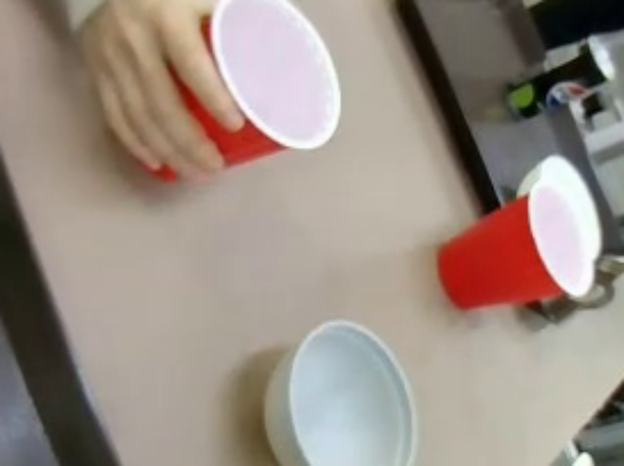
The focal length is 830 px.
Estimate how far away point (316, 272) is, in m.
0.629
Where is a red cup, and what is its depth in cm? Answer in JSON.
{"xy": [275, 65], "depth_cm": 45.6}
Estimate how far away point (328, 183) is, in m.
0.663
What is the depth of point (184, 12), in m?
0.413
